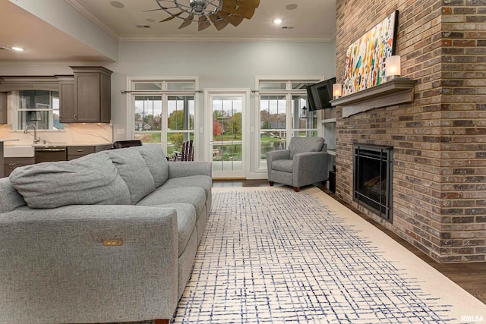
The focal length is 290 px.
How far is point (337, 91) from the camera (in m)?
4.418
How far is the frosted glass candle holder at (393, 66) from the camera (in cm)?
276.6
